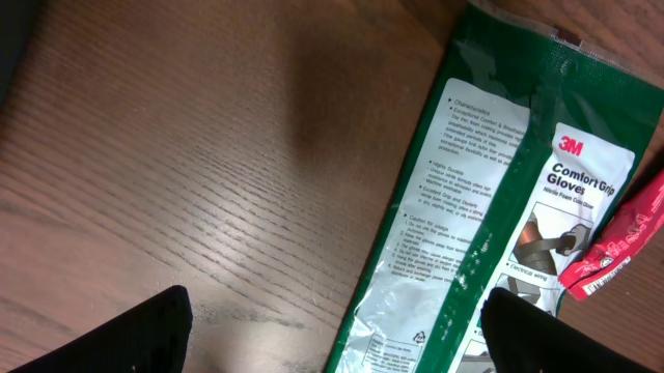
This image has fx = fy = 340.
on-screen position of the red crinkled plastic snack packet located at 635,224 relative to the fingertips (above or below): above
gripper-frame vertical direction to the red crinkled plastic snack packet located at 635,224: down
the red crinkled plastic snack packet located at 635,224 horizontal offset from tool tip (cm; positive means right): 18.2
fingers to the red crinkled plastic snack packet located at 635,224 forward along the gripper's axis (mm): 101
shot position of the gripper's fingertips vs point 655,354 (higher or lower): higher
